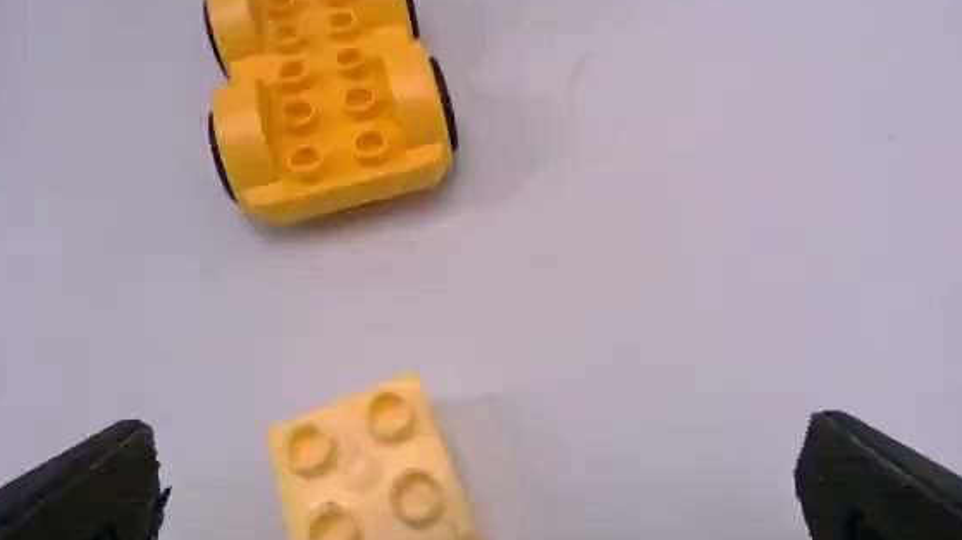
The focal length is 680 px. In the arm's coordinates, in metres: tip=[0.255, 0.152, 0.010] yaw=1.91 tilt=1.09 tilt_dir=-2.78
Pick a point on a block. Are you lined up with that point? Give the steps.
Block: at (376, 499)
Going straight down, the gripper lands at: (494, 530)
Error right in the picture ~ -0.021 m
Error up in the picture ~ 0.001 m
Picture right, in the arm's axes = (cos(yaw), sin(yaw)) = (cos(1.91), sin(1.91)) = (-0.333, 0.943)
Picture up, in the arm's axes = (-sin(yaw), cos(yaw)) = (-0.943, -0.333)
Move = error right * picture right + error up * picture up = -0.021 * (-0.333, 0.943) + 0.001 * (-0.943, -0.333) = (0.006, -0.020) m
Goal = tip + move = (0.255, 0.152) + (0.006, -0.020) = (0.261, 0.132) m
Length of the move = sqrt(0.006**2 + (-0.020)**2) = 0.021 m
Lined up (within 0.02 m)? 0.021 >= 0.02, so no
